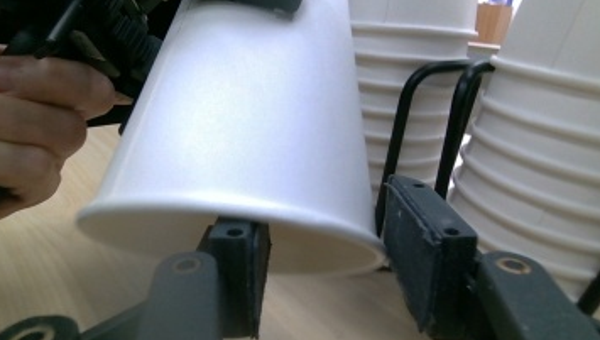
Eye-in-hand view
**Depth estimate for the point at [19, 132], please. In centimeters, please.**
about 14.0 cm

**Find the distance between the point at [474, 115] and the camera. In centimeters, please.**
about 19.8 cm

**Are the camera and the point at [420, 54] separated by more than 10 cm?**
yes

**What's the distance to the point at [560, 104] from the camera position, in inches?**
about 5.4 in

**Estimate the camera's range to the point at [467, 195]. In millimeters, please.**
about 173 mm

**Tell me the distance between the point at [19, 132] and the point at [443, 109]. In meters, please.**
about 0.202 m

